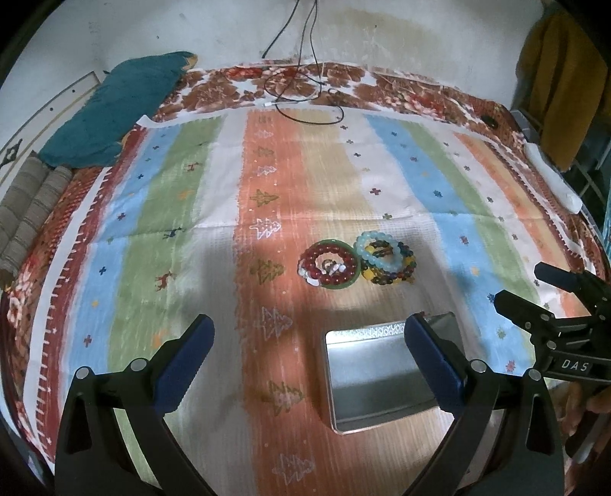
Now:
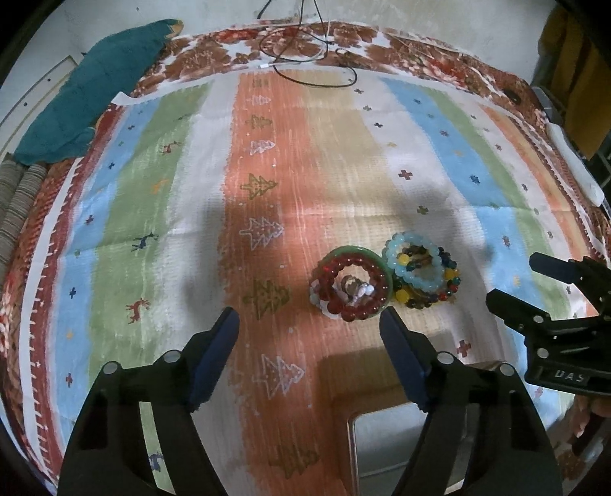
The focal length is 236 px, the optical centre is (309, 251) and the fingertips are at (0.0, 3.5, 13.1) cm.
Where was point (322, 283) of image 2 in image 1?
[307, 262]
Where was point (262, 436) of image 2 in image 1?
[258, 371]
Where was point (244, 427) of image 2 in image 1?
[244, 363]
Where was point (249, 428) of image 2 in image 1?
[248, 363]
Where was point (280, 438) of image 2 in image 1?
[271, 374]
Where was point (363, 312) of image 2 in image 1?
[336, 280]
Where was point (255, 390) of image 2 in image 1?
[255, 333]
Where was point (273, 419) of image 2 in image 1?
[268, 357]
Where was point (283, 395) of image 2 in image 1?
[276, 337]
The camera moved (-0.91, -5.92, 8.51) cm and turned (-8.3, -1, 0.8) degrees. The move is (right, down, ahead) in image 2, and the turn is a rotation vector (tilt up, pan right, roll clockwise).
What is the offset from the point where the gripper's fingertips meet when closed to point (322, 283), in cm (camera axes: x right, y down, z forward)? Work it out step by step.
Same point in image 1: (307, 262)
Lens distortion: small
Without the rotation = (307, 262) rotated by (8.3, 1, -0.8) degrees = (311, 228)
Shift in y = 228 - 283 = -55 px
Pixels from centre = 228 - 251 = -23 px
Depth = (focal length · move down - pixels from centre · move ahead) / shift = (236 · (-5.92) - (-23) · 8.51) / (-55) = (-1397.12 - (-195.73)) / (-55) = -1201.39 / (-55) = 21.8 cm
Right of the camera = (x - centre x) · depth / focal length = (322 - 309) · 21.8 / 236 = 1.2 cm
Down from the camera = (y - centre y) · depth / focal length = (283 - 251) · 21.8 / 236 = 3.0 cm
Offset = (right, down, depth) - fingertips = (1.2, 3.0, 21.8) - (0.0, 3.5, 13.1) = (1.2, -0.5, 8.7) cm
Would closing now pinch that exact spot? no
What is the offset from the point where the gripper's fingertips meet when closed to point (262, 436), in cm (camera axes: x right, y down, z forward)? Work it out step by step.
Same point in image 1: (258, 371)
Lens distortion: too large to triangulate
Depth ≈ 14.7 cm
Right of the camera ≈ -3.9 cm
Down from the camera ≈ 15.3 cm
Offset = (right, down, depth) - fingertips = (-3.9, 15.3, 14.7) - (0.0, 3.5, 13.1) = (-3.9, 11.8, 1.6) cm
Would closing now pinch that exact spot? no
